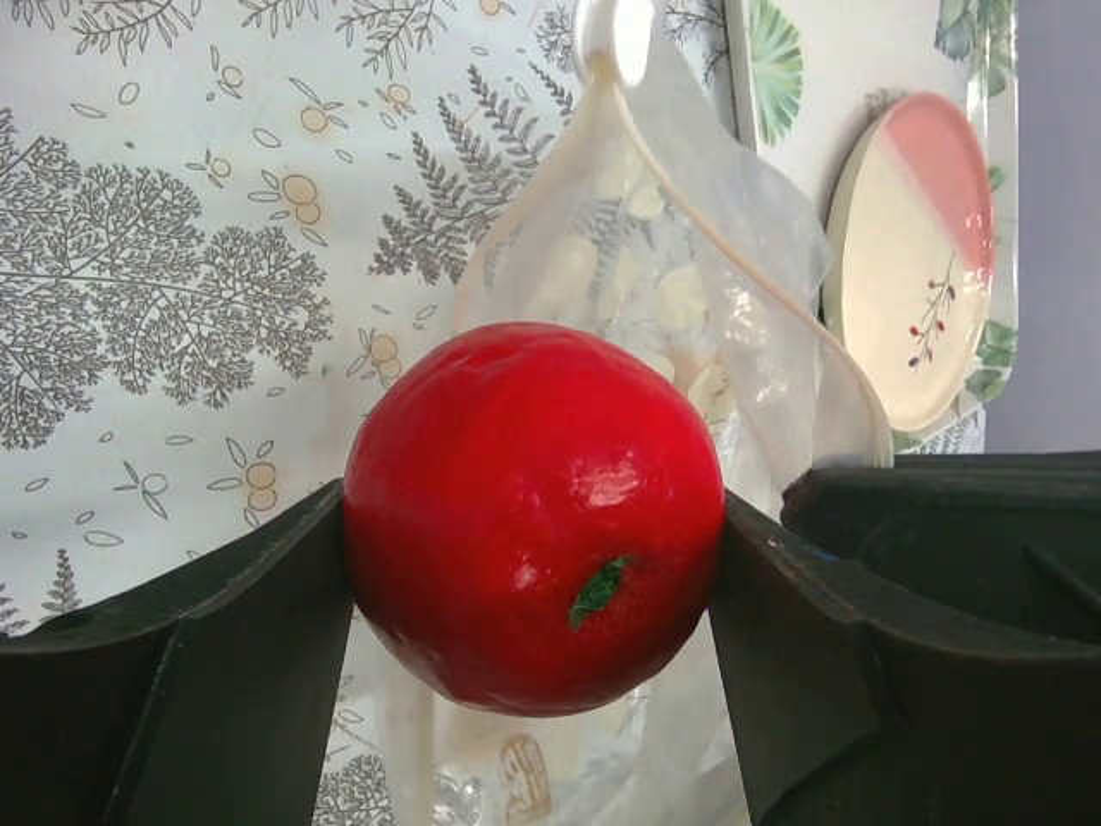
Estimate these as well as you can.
Measured across, the round glossy red toy fruit comes to 0.07 m.
In camera coordinates, the round glossy red toy fruit has a depth of 0.10 m.
